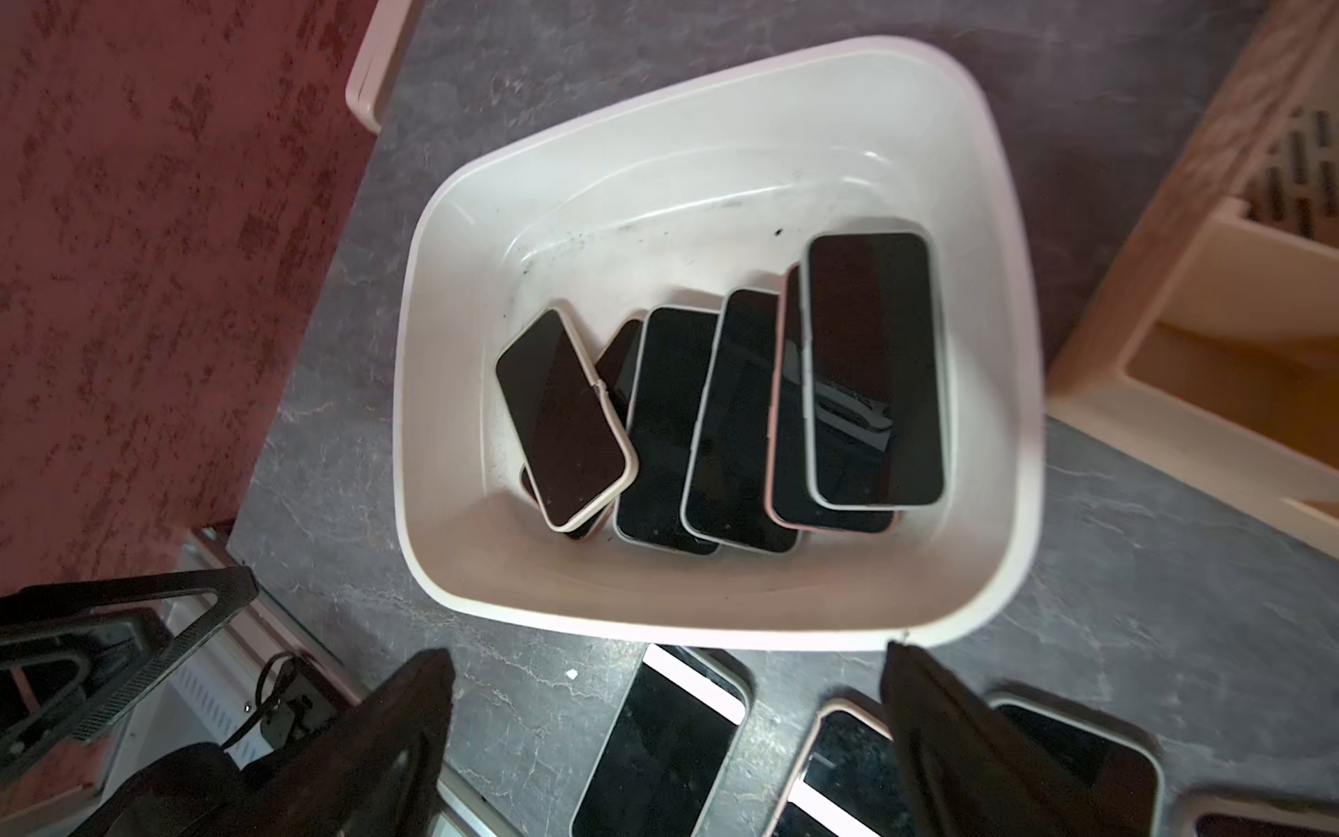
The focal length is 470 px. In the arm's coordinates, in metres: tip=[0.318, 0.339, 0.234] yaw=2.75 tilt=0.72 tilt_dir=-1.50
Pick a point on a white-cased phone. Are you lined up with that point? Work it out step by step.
White-cased phone: at (562, 420)
Spot straight below the gripper: (787, 565)
Gap right in the image ≈ -0.149 m
Gap up in the image ≈ 0.087 m
Image right, in the arm's axes = (cos(yaw), sin(yaw)) = (cos(2.75), sin(2.75)) = (-0.924, 0.382)
Image up, in the arm's axes = (-sin(yaw), cos(yaw)) = (-0.382, -0.924)
Move = gap right × image right + gap up × image up = -0.149 × (-0.924, 0.382) + 0.087 × (-0.382, -0.924) = (0.104, -0.137) m
New position = tip + move = (0.318, 0.339) + (0.104, -0.137) = (0.422, 0.202) m
Length of the move = √(0.104² + (-0.137)²) = 0.172 m
Lined up (within 0.02 m)? 0.172 ≥ 0.02, so no
